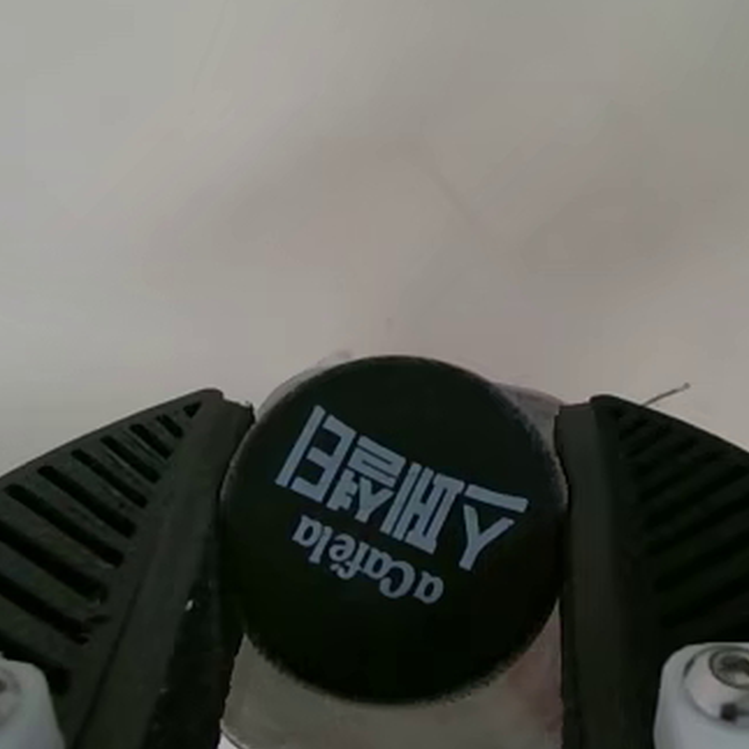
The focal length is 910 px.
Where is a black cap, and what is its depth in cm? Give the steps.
Position in the image: (390, 495)
Endpoints: (391, 358), (391, 701)
Size in pixels = 701 - 358 = 343 px
Physical size ~ 3.8 cm
Distance = focal length * physical size / size in pixels = 910 * 3.8 / 343 = 10.1 cm
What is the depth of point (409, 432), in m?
0.103
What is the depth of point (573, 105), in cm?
31.7
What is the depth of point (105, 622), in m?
0.081
